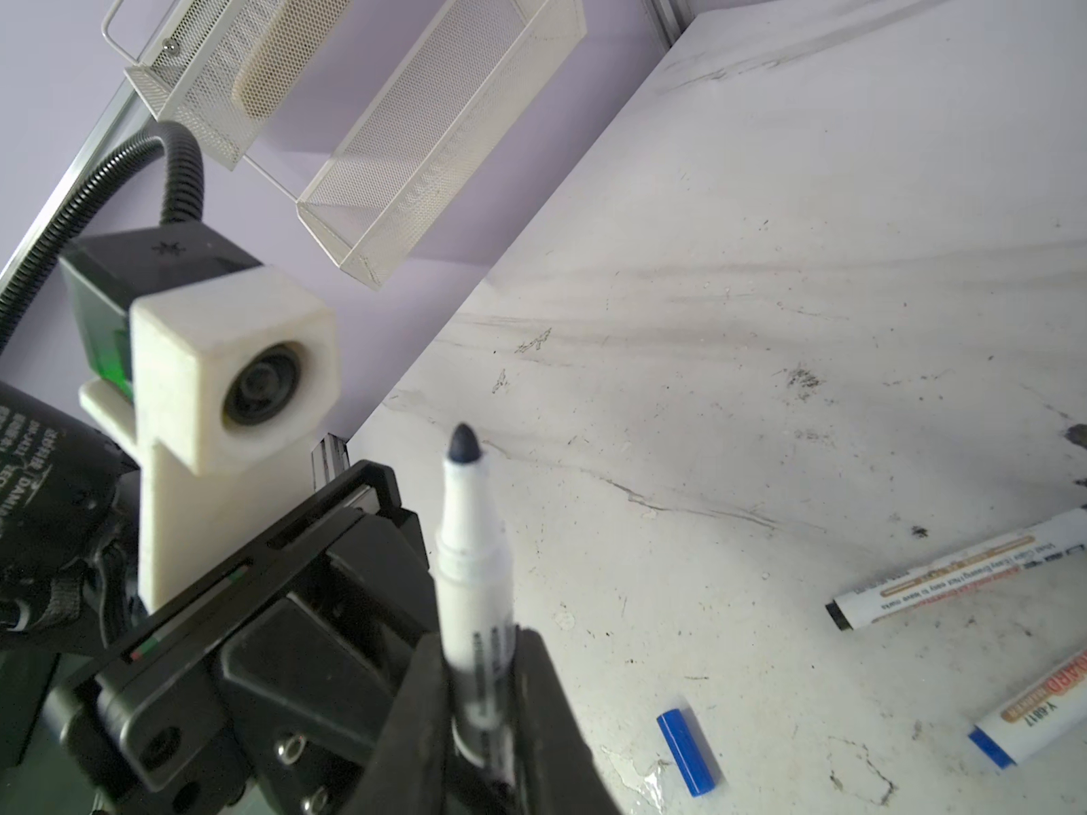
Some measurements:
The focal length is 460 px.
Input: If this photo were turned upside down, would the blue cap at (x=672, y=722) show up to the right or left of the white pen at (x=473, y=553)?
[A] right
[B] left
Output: [B]
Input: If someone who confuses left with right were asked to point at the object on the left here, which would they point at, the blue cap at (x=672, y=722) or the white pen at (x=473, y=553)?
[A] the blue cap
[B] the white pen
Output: [A]
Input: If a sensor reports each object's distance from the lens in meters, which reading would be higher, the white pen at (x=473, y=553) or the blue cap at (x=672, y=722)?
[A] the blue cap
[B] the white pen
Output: [A]
